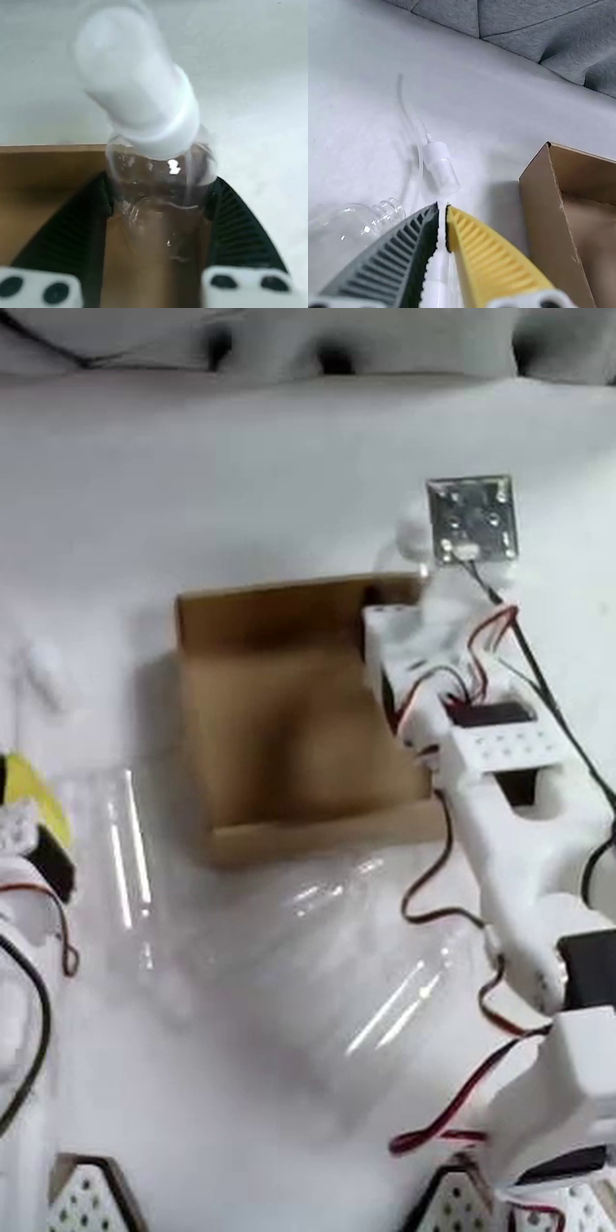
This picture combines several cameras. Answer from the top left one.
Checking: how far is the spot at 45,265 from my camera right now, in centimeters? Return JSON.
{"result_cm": 8.4}
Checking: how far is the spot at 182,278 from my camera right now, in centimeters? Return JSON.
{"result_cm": 16.5}
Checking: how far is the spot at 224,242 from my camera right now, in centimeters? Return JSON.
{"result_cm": 9.4}
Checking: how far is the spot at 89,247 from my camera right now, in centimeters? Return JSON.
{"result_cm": 9.5}
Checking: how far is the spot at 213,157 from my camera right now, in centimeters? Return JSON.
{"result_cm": 19.3}
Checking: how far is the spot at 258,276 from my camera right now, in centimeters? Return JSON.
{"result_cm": 7.7}
